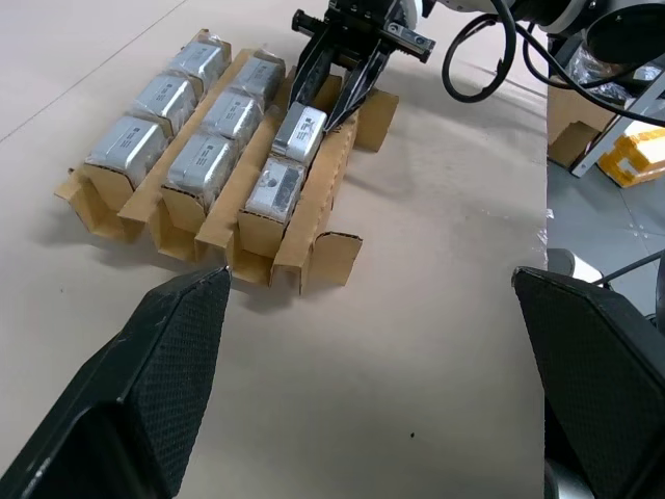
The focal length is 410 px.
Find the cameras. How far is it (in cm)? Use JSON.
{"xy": [213, 130], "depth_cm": 24.1}
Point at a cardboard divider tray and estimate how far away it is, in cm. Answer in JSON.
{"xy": [317, 213], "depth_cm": 23.5}
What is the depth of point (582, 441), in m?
0.074
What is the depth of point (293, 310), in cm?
24.1
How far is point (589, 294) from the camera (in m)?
0.076
